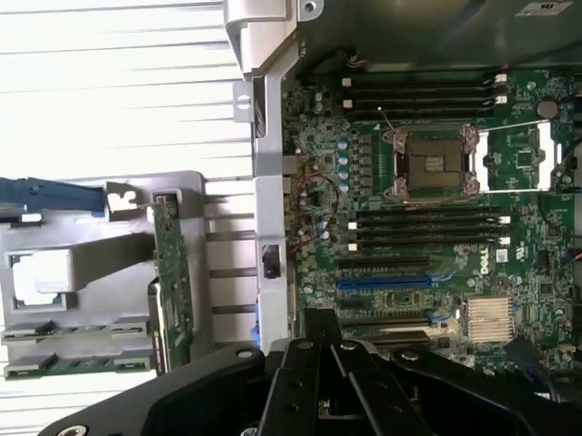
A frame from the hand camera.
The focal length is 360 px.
Query: How much distance separates the camera from the surface at (241, 370)? Tell me briefly.
Result: Looks like 96 millimetres.
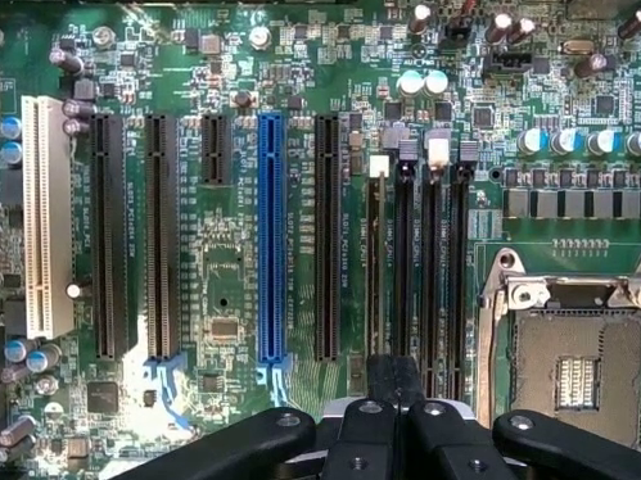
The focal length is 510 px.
Query: How much distance separates the camera from the surface at (514, 267)? Tell me briefly.
Result: Looks like 188 millimetres.
